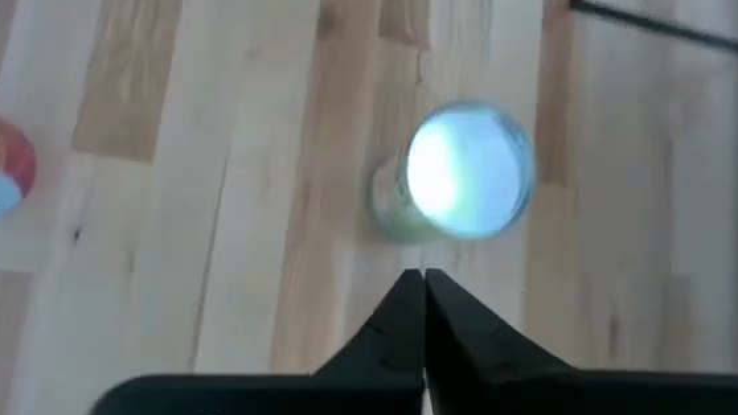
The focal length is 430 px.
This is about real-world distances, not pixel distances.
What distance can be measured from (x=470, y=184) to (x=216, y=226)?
161mm

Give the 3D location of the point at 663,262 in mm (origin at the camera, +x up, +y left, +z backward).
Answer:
(-45, -243, -341)

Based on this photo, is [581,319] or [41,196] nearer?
[41,196]

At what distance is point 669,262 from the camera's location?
342 millimetres

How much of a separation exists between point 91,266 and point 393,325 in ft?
0.802

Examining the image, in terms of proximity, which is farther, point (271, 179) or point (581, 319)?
point (581, 319)

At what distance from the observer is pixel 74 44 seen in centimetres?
26.3

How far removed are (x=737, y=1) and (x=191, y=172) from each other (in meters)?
0.506

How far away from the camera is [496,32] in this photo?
331 millimetres

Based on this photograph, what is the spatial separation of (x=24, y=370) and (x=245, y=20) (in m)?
0.248

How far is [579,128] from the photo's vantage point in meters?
0.338

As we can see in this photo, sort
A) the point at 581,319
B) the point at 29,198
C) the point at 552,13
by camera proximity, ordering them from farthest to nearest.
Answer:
1. the point at 552,13
2. the point at 581,319
3. the point at 29,198

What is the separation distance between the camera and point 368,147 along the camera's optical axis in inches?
11.67

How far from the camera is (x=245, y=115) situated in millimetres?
280

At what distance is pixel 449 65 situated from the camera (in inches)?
12.53

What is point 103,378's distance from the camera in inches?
9.58

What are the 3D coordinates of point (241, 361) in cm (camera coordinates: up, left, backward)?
(-9.5, 7.9, -26.1)

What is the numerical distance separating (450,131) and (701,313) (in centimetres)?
30.7

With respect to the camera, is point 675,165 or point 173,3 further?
point 675,165

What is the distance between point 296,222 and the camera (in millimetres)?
279

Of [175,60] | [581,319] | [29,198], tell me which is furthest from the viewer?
[581,319]

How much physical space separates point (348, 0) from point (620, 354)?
1.107 feet

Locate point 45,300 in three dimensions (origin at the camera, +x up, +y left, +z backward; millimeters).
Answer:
(-53, 184, -242)
